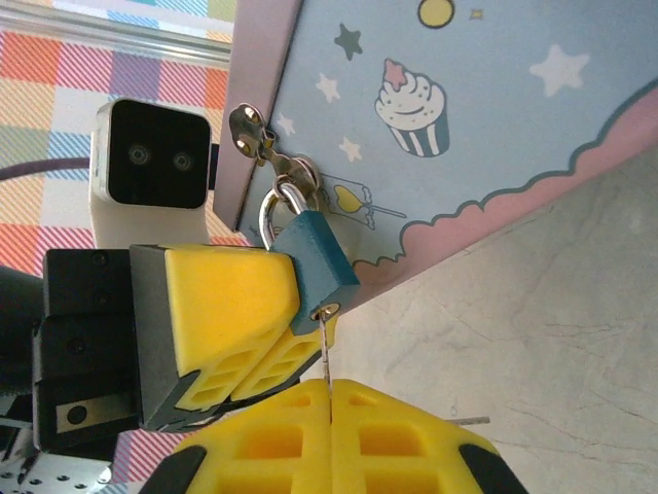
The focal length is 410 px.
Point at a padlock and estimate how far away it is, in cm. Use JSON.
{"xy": [327, 283], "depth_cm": 9.7}
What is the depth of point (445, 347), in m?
0.249
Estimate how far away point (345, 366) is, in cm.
41.0
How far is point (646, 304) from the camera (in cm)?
13.8
